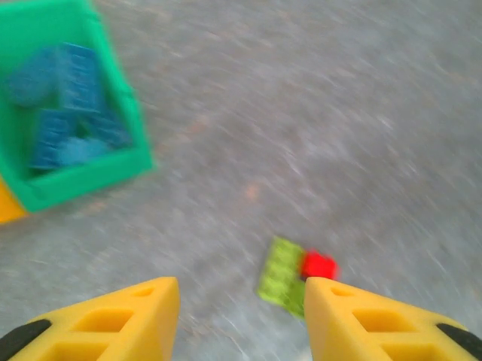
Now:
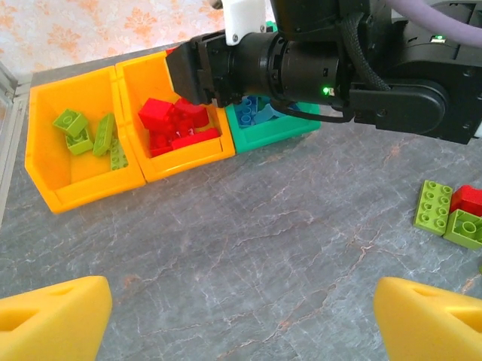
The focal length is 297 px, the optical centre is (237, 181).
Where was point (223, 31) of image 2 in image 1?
out of view
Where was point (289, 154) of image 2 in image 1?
[117, 199]
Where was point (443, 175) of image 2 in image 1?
[299, 225]
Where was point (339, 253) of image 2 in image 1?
hidden
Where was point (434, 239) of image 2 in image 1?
[275, 311]
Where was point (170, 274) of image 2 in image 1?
out of view
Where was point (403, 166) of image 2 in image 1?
[257, 214]
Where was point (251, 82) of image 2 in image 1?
moved
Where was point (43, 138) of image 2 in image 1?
out of view
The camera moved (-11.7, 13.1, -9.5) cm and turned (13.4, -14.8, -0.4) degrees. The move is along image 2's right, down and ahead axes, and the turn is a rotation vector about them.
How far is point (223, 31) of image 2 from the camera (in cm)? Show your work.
In image 1: out of view, so can't triangulate
Estimated depth ≈ 27.3 cm
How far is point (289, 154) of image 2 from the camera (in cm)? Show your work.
In image 1: (117, 199)
Lens distortion: small
Without the rotation = (117, 199) rotated by (-13.4, 14.8, 0.4) degrees = (196, 267)
Parallax in y = 267 - 154 = 113 px
Pixels from centre = 267 - 181 = 86 px
Depth = (focal length × move down - pixels from centre × move ahead) / parallax = (297 × 13.1 - 86 × (-9.5)) / 113 = (3890.7 - (-817)) / 113 = 4707.7 / 113 = 41.7 cm
